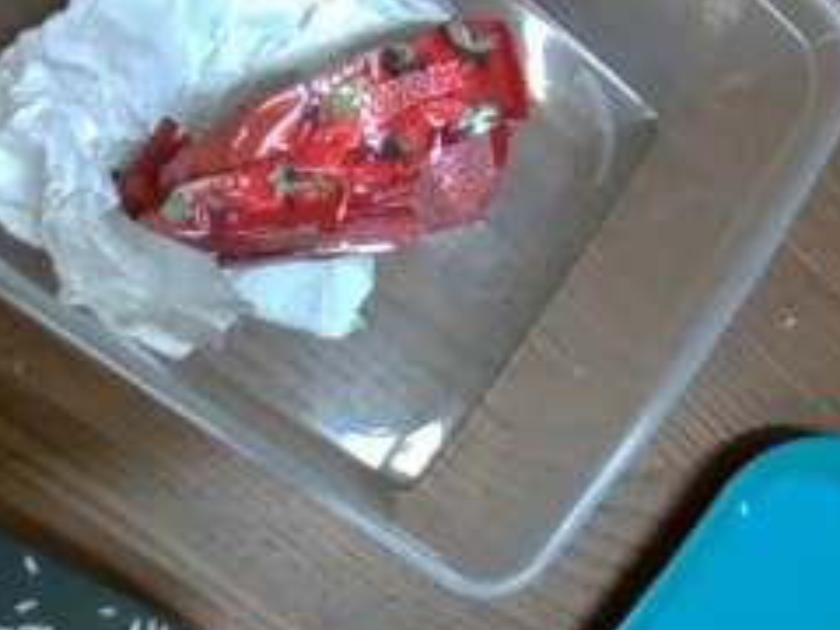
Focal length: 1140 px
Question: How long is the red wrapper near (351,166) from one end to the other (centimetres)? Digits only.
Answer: 11.4

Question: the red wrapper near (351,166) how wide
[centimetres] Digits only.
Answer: 4.8

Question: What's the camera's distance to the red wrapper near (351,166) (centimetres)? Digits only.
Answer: 31.0

